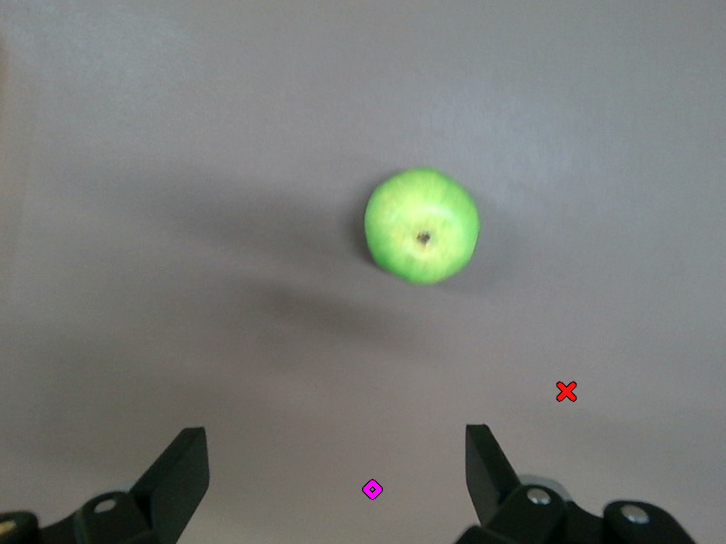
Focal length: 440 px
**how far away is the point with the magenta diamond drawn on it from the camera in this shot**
38.5 cm

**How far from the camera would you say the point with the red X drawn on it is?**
35.1 cm

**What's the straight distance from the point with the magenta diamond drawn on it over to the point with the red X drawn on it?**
18.5 cm

